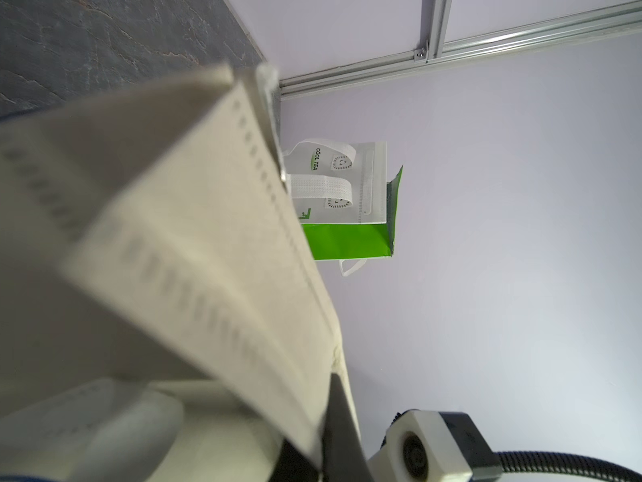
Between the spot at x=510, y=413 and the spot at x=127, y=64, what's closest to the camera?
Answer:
spot at x=127, y=64
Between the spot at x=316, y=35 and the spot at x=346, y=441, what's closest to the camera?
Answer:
spot at x=346, y=441
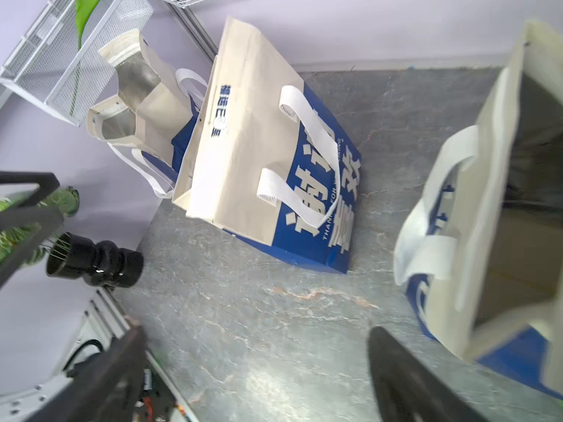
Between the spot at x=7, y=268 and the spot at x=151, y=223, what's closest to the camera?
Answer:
spot at x=7, y=268
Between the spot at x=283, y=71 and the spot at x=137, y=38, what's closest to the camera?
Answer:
spot at x=283, y=71
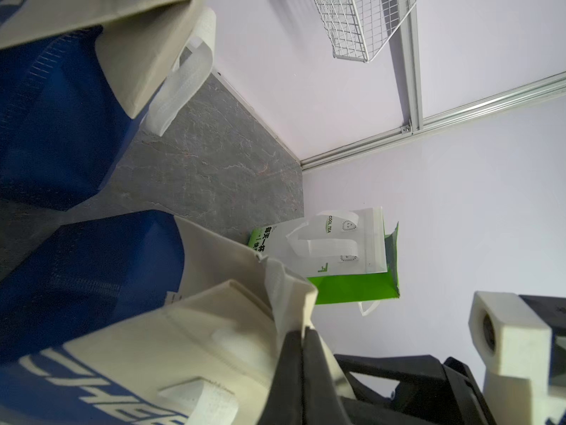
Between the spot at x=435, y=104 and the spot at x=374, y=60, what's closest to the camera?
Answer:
spot at x=374, y=60
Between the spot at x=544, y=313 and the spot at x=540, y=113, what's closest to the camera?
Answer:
spot at x=544, y=313
